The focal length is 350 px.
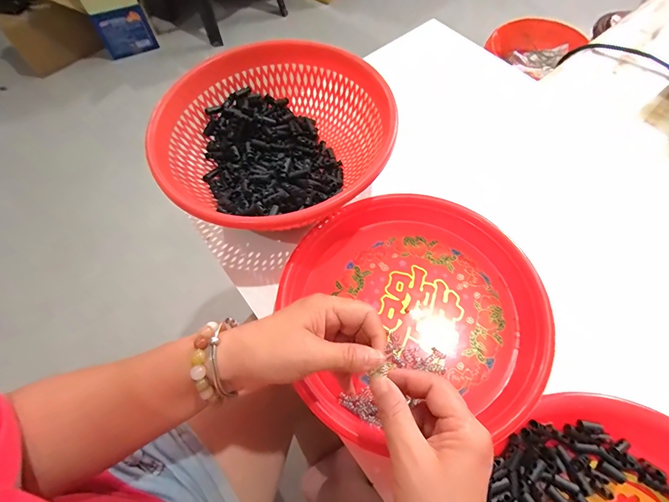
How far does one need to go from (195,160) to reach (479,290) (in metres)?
0.358

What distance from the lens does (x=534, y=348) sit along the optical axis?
0.316 m

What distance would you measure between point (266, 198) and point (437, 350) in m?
0.230

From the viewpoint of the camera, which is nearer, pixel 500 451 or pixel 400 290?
pixel 500 451

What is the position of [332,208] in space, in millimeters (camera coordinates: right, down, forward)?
(-1, -38, 315)

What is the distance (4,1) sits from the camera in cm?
112.4

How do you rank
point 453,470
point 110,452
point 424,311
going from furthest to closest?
1. point 424,311
2. point 110,452
3. point 453,470

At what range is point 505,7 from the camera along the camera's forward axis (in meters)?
1.487

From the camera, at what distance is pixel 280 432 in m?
0.437

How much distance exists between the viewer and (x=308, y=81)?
17.81 inches

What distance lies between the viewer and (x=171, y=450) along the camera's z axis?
0.364 meters

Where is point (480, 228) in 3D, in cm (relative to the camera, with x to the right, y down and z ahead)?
(16.1, -2.5, 38.5)

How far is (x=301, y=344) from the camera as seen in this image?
0.241m

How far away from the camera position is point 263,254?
40.1cm

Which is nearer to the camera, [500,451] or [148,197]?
[500,451]

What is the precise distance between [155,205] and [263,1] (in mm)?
1279

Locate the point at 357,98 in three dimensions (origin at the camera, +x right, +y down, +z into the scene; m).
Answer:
(0.027, -0.184, 0.421)

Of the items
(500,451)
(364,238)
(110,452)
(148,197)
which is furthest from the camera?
(148,197)

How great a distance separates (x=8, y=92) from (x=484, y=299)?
1769mm

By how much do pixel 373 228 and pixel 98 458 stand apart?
0.319m

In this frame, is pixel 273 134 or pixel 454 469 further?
pixel 273 134

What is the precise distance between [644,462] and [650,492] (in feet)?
0.068

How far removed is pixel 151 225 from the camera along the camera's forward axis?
1276mm
